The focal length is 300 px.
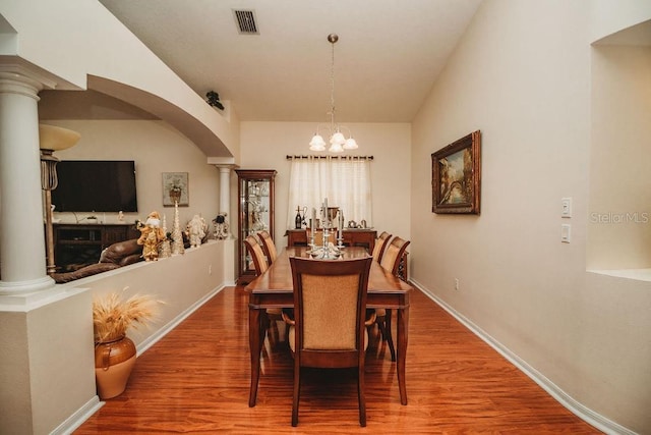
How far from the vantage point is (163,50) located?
346 cm

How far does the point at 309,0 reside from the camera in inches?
111

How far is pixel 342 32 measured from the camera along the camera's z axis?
3.22m

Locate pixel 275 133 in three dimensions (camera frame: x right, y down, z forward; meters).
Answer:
(-0.88, -1.45, 5.17)

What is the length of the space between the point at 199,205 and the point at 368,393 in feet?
13.9

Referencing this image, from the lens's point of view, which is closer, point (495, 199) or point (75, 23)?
point (75, 23)

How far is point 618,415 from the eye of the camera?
5.21ft

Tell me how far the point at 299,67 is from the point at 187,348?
11.1 feet

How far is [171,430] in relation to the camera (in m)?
1.64

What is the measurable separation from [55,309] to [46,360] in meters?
0.24

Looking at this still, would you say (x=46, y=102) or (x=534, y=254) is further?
(x=46, y=102)

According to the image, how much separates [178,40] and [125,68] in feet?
4.85

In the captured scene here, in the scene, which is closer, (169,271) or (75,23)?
(75,23)

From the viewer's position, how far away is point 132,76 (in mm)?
2240

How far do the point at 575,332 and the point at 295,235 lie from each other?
3584 mm

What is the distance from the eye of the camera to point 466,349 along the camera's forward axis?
2.56 metres

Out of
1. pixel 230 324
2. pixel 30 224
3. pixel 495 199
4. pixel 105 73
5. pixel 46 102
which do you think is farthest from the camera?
pixel 46 102

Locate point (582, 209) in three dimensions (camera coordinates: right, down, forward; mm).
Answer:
(1525, -48, 1767)

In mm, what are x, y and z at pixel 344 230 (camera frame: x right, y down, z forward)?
(304, 213, 4801)

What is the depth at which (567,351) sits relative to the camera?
73.4 inches

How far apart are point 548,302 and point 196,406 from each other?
2390 mm

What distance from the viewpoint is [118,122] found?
16.6ft

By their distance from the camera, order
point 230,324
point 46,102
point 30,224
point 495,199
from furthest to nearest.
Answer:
point 46,102, point 230,324, point 495,199, point 30,224
